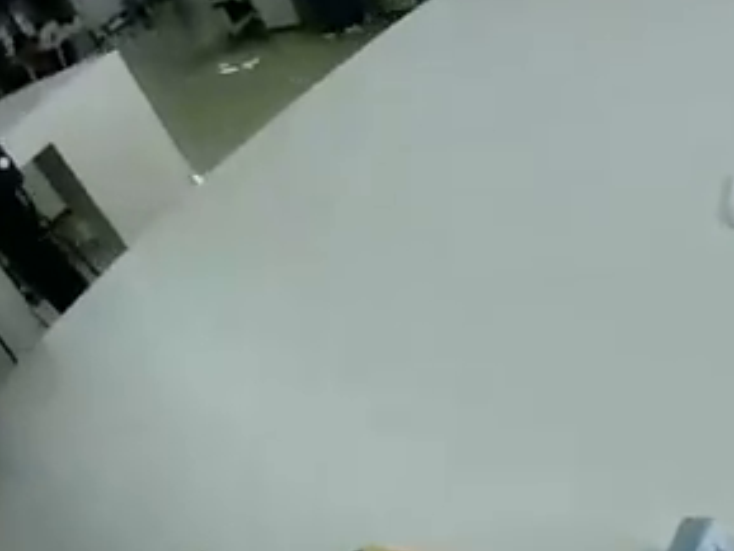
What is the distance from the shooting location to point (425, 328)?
0.936ft

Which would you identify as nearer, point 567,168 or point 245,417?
point 245,417

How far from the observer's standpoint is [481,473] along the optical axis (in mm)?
215

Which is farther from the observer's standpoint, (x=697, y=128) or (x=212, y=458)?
(x=697, y=128)

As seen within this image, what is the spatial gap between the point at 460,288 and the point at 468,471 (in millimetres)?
111

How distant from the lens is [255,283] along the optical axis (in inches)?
14.16

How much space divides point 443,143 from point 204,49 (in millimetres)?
4675

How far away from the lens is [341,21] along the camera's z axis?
3228 millimetres

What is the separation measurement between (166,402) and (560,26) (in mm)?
555

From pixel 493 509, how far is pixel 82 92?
180.8 centimetres

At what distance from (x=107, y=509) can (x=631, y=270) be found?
320mm

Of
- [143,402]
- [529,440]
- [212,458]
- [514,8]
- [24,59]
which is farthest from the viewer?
[24,59]

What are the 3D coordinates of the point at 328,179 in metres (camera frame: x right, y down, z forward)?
(-0.030, -0.079, 0.431)

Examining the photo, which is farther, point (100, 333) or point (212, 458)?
point (100, 333)

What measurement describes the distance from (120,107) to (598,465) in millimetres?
1857

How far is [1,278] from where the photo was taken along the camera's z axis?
139.9 centimetres

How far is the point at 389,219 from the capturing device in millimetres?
364

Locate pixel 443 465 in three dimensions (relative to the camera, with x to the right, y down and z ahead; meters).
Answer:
(0.036, 0.083, 0.224)

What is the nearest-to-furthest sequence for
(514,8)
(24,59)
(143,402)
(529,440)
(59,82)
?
(529,440) < (143,402) < (514,8) < (59,82) < (24,59)

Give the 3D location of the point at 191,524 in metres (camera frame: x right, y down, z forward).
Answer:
(-0.084, 0.123, 0.233)

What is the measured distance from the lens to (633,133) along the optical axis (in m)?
0.356

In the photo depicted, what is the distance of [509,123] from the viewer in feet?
1.354

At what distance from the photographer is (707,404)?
0.201 metres
